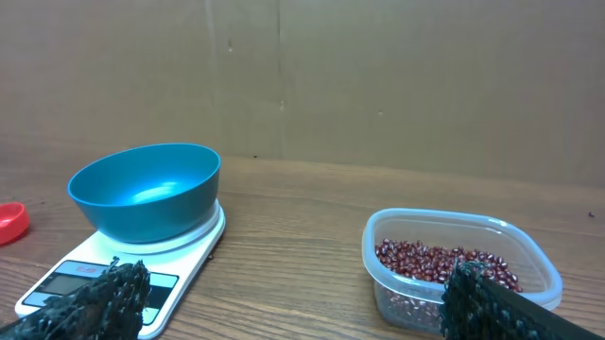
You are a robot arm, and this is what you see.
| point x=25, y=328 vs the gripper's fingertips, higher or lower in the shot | lower |
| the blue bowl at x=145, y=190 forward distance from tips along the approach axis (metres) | 0.306 |
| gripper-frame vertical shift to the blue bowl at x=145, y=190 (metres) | down: 0.136 |
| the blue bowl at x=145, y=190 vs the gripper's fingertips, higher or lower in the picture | higher |
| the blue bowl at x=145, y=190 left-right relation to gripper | left |
